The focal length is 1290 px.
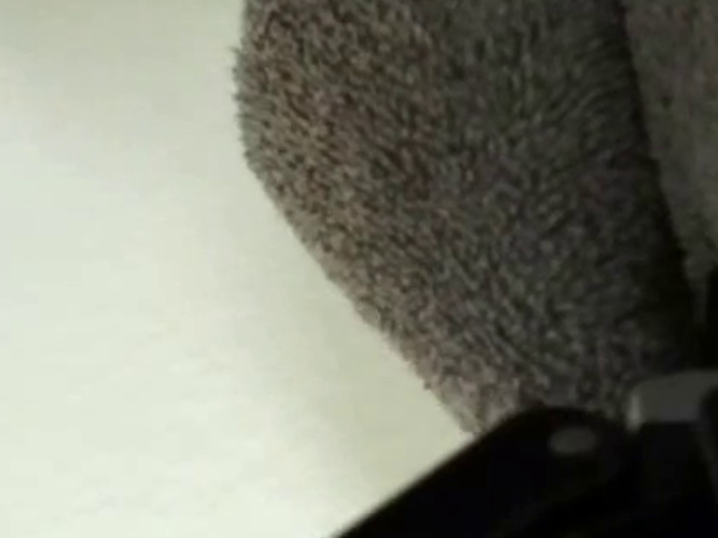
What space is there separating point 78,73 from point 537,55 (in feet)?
2.243

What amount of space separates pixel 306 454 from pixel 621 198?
435 mm

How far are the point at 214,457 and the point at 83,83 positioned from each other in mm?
296

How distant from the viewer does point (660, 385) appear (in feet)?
0.454

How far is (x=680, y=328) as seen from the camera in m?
0.166

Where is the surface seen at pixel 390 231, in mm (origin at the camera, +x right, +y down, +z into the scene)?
(5, -5, 183)

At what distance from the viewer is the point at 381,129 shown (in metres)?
0.184

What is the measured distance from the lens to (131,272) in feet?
2.363

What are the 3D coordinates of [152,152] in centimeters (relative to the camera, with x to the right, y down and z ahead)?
(-11.1, -6.6, 75.1)

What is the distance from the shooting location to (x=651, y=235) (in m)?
0.169

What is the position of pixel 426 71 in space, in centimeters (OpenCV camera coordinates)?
(1.0, -2.8, 18.4)

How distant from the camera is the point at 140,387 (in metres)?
0.683

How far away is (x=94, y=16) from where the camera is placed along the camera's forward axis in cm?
84.3

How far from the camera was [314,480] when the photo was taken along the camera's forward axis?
1.921 feet

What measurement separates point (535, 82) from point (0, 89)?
75.3 cm

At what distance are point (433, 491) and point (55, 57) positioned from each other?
2.552 feet

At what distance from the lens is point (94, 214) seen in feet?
2.504

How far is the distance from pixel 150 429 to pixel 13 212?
0.705 feet
